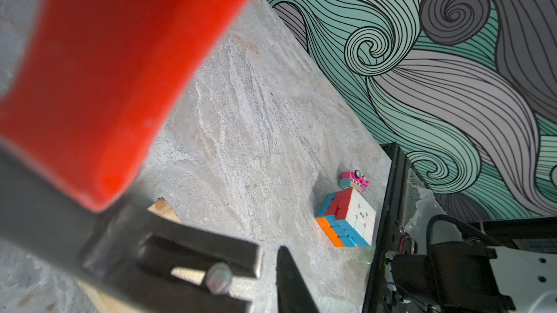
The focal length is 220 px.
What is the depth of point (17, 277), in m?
0.166
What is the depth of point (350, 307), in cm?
31.4
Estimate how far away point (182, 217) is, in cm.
24.0
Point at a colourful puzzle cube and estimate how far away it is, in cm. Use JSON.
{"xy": [346, 216], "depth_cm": 29.9}
